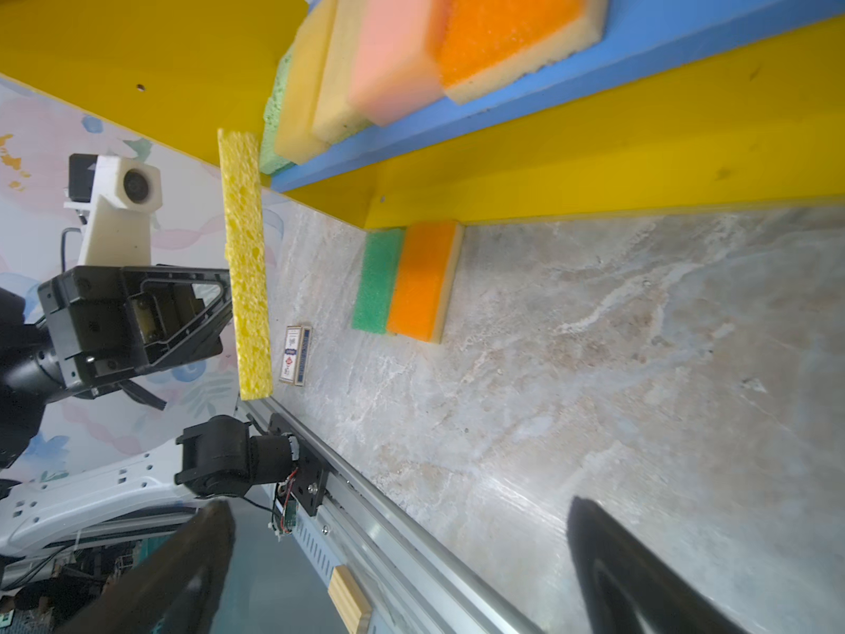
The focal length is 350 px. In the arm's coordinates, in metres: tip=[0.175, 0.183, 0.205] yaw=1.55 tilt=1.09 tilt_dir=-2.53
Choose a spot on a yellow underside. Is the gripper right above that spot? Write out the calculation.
Yellow underside: pixel (798, 117)
Going straight down, the gripper lands at: (634, 475)
Error right in the picture ≈ 0.111 m
Error up in the picture ≈ 0.164 m
Picture right, in the arm's axes = (cos(yaw), sin(yaw)) = (cos(1.55), sin(1.55)) = (0.021, 1.000)
Picture up, in the arm's axes = (-sin(yaw), cos(yaw)) = (-1.000, 0.021)
Move = error right * picture right + error up * picture up = 0.111 * (0.021, 1.000) + 0.164 * (-1.000, 0.021) = (-0.162, 0.114) m
Target = tip + move = (0.175, 0.183) + (-0.162, 0.114) = (0.013, 0.297) m
Length of the move = sqrt((-0.162)^2 + 0.114^2) = 0.198 m
Lined up (within 0.02 m)? 0.198 >= 0.02, so no
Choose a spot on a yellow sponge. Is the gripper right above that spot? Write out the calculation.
Yellow sponge: pixel (238, 143)
Going straight down, the gripper lands at: (634, 475)
Error right in the picture ≈ -0.060 m
Error up in the picture ≈ 0.135 m
Picture right, in the arm's axes = (cos(yaw), sin(yaw)) = (cos(1.55), sin(1.55)) = (0.021, 1.000)
Picture up, in the arm's axes = (-sin(yaw), cos(yaw)) = (-1.000, 0.021)
Move = error right * picture right + error up * picture up = -0.060 * (0.021, 1.000) + 0.135 * (-1.000, 0.021) = (-0.136, -0.057) m
Target = tip + move = (0.175, 0.183) + (-0.136, -0.057) = (0.039, 0.126) m
Length of the move = sqrt((-0.136)^2 + (-0.057)^2) = 0.147 m
Lined up (within 0.02 m)? 0.147 >= 0.02, so no
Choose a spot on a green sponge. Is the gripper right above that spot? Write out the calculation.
Green sponge: pixel (382, 252)
Going straight down, the gripper lands at: (634, 475)
Error right in the picture ≈ -0.220 m
Error up in the picture ≈ 0.224 m
Picture right, in the arm's axes = (cos(yaw), sin(yaw)) = (cos(1.55), sin(1.55)) = (0.021, 1.000)
Picture up, in the arm's axes = (-sin(yaw), cos(yaw)) = (-1.000, 0.021)
Move = error right * picture right + error up * picture up = -0.220 * (0.021, 1.000) + 0.224 * (-1.000, 0.021) = (-0.229, -0.215) m
Target = tip + move = (0.175, 0.183) + (-0.229, -0.215) = (-0.054, -0.032) m
Length of the move = sqrt((-0.229)^2 + (-0.215)^2) = 0.314 m
Lined up (within 0.02 m)? 0.314 >= 0.02, so no
